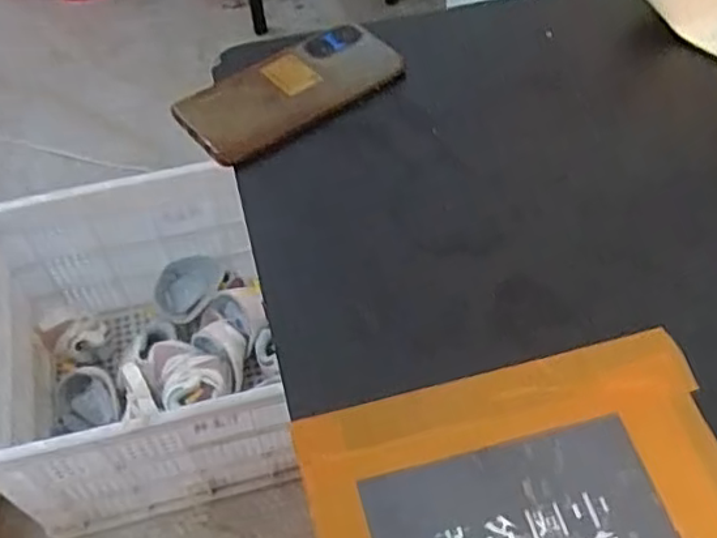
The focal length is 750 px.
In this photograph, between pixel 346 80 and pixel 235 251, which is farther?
pixel 235 251

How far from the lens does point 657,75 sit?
586 mm

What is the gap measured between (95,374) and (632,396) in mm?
1016

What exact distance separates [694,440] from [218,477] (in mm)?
836

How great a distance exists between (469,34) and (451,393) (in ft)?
1.102

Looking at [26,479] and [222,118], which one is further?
[26,479]

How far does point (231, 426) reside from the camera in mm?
990

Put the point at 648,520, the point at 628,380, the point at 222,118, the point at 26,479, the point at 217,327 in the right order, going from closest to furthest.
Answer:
the point at 648,520
the point at 628,380
the point at 222,118
the point at 26,479
the point at 217,327

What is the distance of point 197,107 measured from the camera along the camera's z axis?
546mm

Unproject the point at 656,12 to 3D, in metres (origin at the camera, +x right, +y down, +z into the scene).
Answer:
(0.239, -0.206, 0.601)

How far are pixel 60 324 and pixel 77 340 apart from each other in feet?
0.141

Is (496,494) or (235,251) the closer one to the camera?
(496,494)

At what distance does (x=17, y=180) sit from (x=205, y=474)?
34.98 inches

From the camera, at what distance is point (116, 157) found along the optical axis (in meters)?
1.569

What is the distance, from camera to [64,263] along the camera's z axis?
124.3 cm

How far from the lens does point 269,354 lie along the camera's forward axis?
1213 mm

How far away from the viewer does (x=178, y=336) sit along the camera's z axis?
4.055ft

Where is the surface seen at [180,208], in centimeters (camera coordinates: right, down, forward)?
(-27.4, -9.3, 116.2)

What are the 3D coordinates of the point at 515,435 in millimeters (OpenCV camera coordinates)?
(83, 88, 391)

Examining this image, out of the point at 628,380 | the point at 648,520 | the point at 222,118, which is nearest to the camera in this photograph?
the point at 648,520

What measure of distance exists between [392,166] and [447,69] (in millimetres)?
111

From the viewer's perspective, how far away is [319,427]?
0.395 metres

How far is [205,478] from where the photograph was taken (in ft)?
3.572
